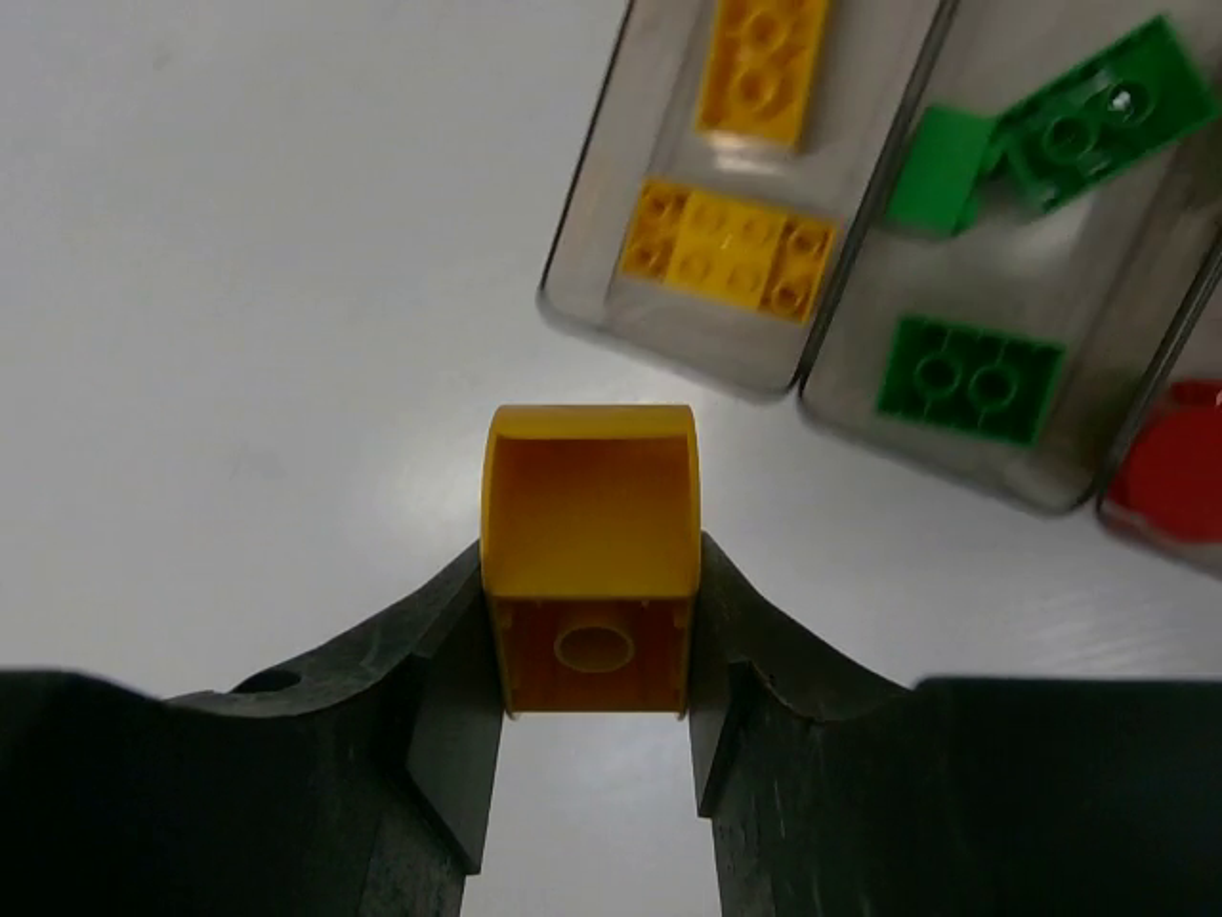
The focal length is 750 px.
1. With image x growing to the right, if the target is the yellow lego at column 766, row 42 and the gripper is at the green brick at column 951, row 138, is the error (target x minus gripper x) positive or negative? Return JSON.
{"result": "negative"}
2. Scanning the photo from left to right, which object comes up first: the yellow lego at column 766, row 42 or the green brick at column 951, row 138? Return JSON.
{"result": "the yellow lego"}
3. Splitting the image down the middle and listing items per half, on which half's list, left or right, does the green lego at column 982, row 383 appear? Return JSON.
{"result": "right"}
